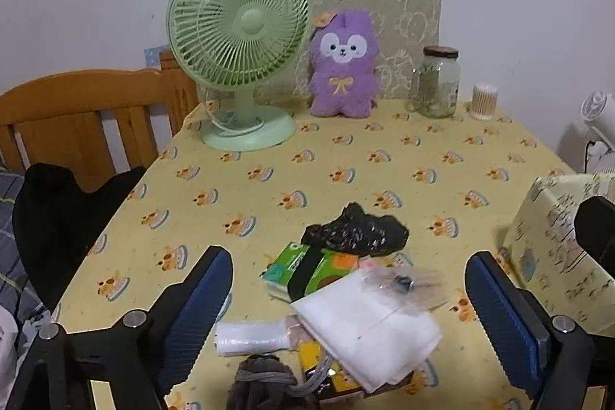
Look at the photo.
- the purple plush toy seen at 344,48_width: 12.2 cm
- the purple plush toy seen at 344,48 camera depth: 61.9 cm
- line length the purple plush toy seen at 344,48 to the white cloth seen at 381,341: 53.9 cm
